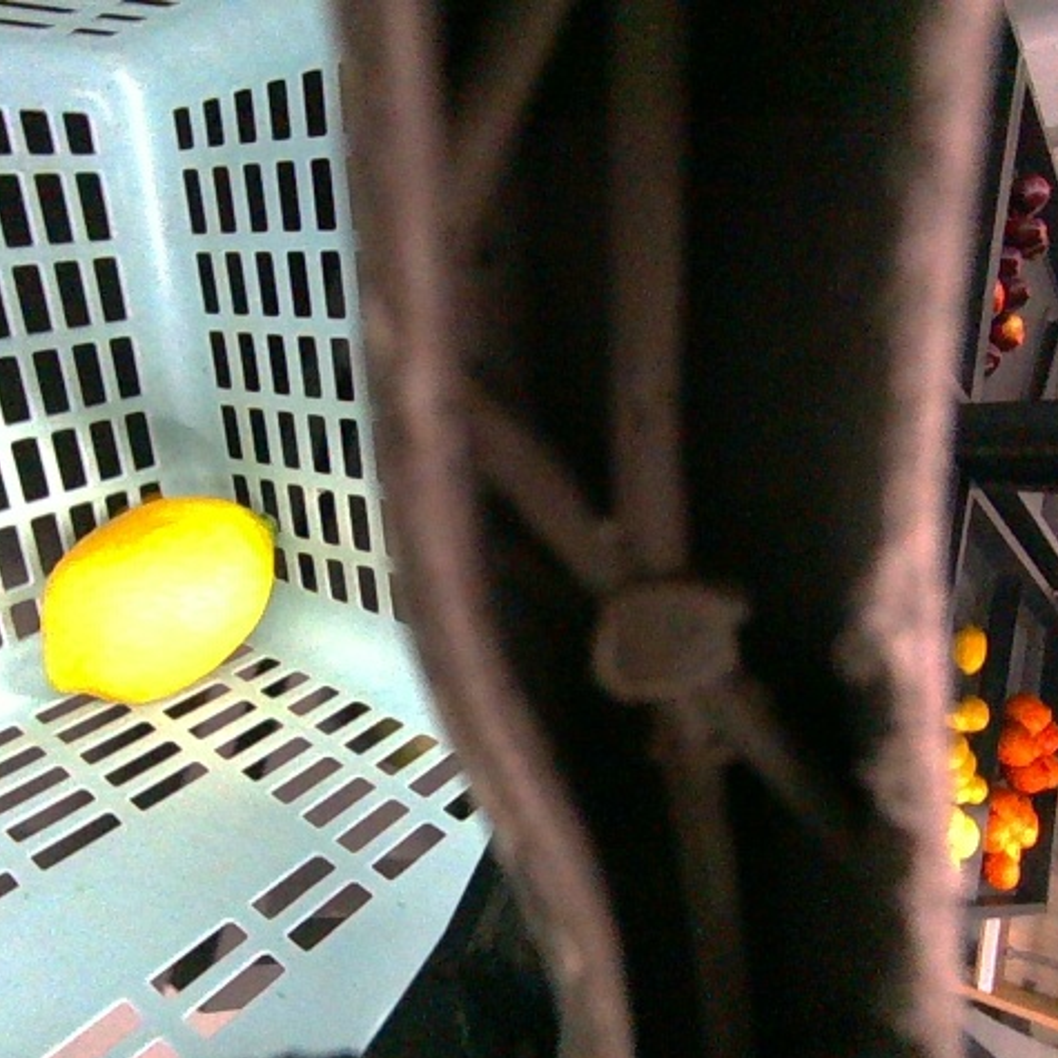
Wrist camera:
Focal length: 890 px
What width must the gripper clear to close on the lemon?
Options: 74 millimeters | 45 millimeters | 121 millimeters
74 millimeters
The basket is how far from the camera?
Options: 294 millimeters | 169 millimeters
294 millimeters
